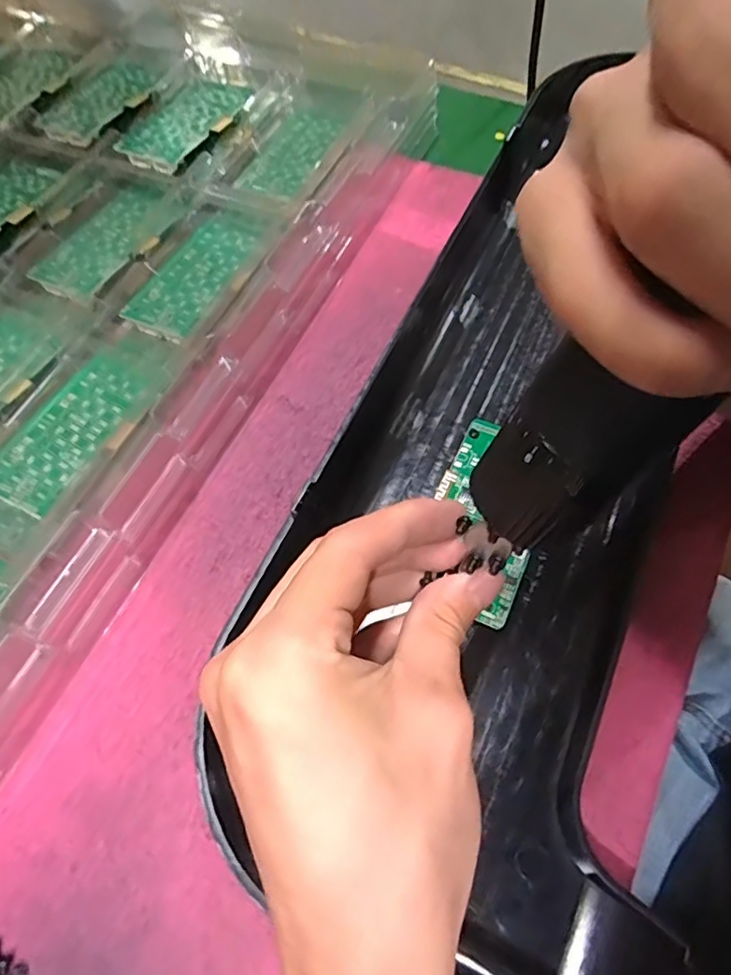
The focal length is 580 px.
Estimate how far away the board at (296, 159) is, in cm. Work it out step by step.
Opposite edges: (326, 110), (259, 194)
Real span ≈ 7.0 cm
Span in the image = √((326 − 259)² + (194 − 110)²) = 107 px
Depth = focal length × real span / span in the image = 580 × 7.0 / 107 = 37.9 cm
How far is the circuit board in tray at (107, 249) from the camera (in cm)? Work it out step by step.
Opposite edges: (51, 292), (164, 193)
Real span ≈ 9.1 cm
Span in the image = √((164 − 51)² + (292 − 193)²) = 150 px
Depth = focal length × real span / span in the image = 580 × 9.1 / 150 = 35.2 cm
